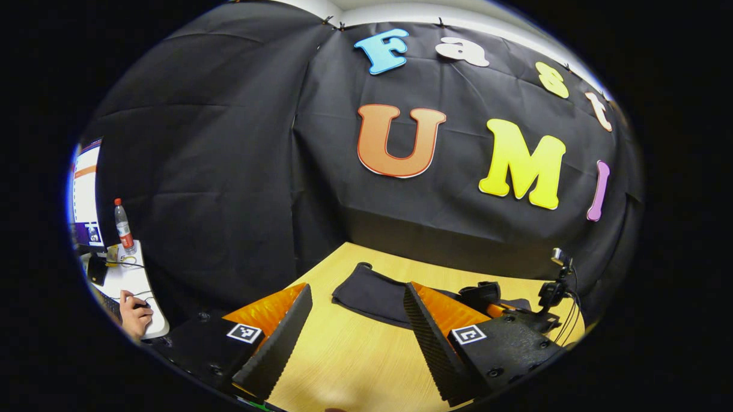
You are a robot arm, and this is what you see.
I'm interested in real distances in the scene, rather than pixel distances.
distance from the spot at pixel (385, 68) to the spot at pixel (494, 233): 88.0 centimeters.
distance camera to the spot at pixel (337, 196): 75.2 centimeters.
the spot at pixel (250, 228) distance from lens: 67.1 centimeters.
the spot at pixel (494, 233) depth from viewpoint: 56.6 centimeters.
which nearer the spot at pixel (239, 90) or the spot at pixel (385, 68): The spot at pixel (239, 90).
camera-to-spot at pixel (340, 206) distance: 75.7 centimeters.
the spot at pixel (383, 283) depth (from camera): 52.2 centimeters.
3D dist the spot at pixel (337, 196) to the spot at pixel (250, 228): 39.1 centimeters.
